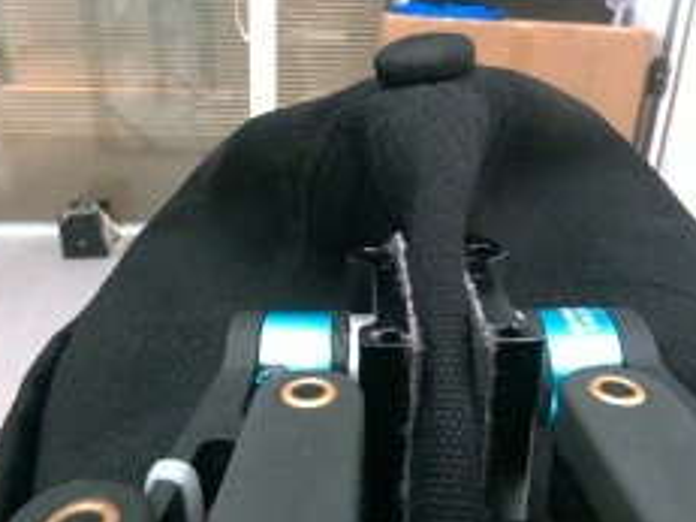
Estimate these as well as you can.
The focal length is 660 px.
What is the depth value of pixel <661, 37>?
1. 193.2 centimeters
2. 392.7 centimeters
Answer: 1
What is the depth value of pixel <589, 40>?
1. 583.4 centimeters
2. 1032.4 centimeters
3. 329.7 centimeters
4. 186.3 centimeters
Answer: 4
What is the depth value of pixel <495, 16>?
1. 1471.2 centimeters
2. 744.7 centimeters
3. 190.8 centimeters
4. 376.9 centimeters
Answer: 3
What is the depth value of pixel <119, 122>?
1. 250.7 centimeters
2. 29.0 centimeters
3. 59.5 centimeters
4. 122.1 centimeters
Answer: 1
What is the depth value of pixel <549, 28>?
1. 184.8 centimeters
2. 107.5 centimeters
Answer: 1
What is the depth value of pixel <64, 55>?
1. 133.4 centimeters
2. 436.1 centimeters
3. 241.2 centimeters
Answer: 3
